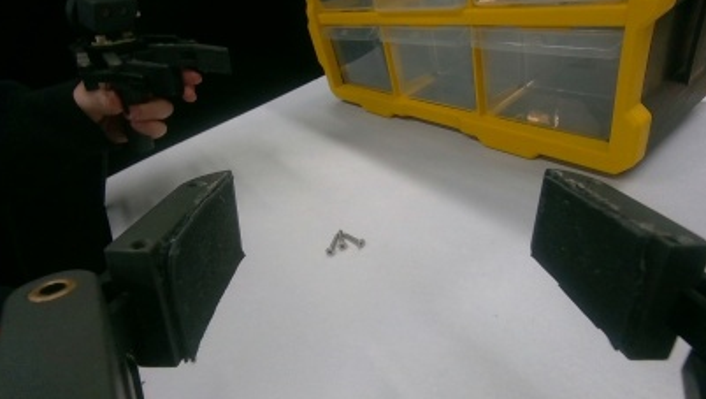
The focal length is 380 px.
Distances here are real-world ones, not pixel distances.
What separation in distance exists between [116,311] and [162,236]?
0.01 meters

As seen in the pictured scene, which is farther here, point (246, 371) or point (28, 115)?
point (28, 115)

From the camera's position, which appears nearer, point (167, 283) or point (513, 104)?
point (167, 283)

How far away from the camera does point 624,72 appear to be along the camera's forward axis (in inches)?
9.20

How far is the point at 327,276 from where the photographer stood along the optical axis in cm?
27.8

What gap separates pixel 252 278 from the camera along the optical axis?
29.8cm

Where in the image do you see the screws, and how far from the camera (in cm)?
(352, 238), 30.6 cm

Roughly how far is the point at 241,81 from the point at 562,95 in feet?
1.86

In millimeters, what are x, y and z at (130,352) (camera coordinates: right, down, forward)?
(-39, 27, 68)

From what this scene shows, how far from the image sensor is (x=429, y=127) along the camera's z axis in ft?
1.39

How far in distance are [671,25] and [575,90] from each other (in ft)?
0.22

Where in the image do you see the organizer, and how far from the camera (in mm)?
(517, 71), 308 mm

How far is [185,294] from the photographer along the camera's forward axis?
74mm

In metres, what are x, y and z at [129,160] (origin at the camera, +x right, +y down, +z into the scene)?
(-0.341, -0.059, 0.585)

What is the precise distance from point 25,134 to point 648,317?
1.722ft

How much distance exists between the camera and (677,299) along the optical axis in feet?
0.20

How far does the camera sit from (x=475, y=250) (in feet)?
0.85

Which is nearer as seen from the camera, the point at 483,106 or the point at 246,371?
the point at 246,371

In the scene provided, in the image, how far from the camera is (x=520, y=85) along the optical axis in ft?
1.03
